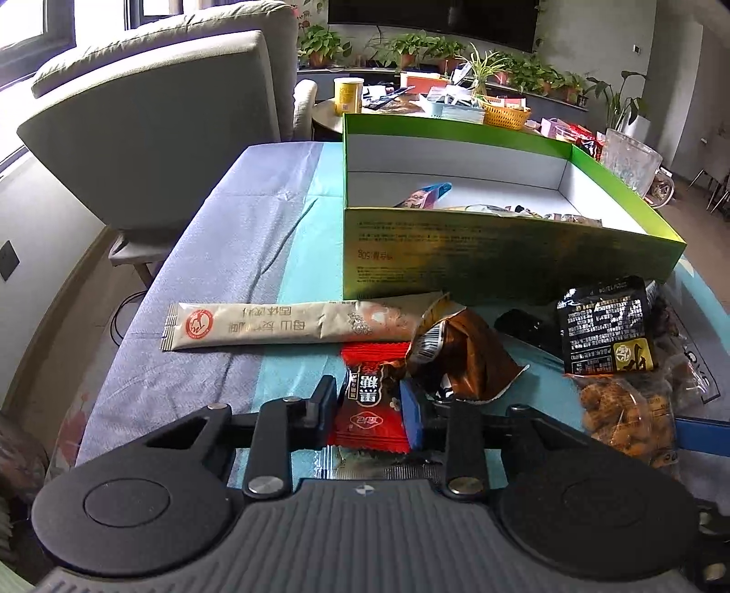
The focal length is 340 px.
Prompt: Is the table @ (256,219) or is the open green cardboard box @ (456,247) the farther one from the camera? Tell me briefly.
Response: Farther: the table

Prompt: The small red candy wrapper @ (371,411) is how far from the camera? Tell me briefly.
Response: 13.7 cm.

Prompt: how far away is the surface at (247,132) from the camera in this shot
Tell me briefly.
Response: Close to 54.1 cm.

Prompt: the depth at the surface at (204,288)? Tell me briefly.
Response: Close to 21.6 cm.

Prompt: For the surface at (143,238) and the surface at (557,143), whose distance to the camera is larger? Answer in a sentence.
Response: That's the surface at (143,238).

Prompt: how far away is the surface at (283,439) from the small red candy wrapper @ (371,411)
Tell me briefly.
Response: Looks like 6.3 cm.

